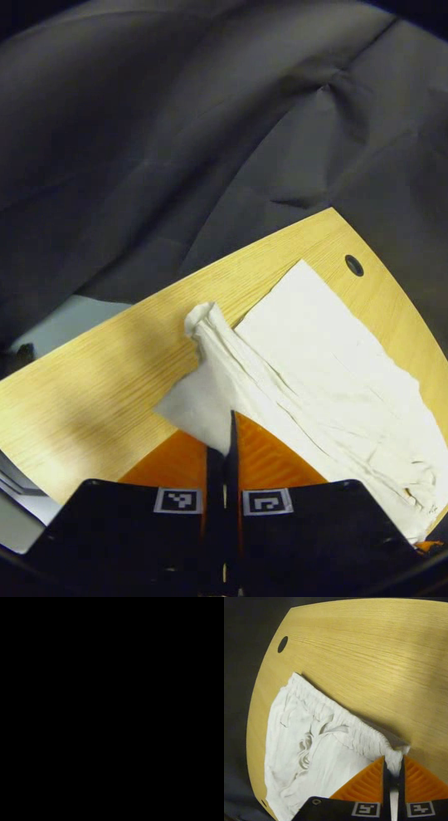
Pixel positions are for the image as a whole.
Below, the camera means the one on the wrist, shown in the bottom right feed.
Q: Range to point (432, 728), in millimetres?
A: Around 147 mm.
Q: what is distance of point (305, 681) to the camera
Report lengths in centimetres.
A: Approximately 28.0 cm.
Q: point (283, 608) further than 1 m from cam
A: No
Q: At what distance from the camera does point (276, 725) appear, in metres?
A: About 0.354 m from the camera.
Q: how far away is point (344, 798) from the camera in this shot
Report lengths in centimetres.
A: Its depth is about 8.6 cm.
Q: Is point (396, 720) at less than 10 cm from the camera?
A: No
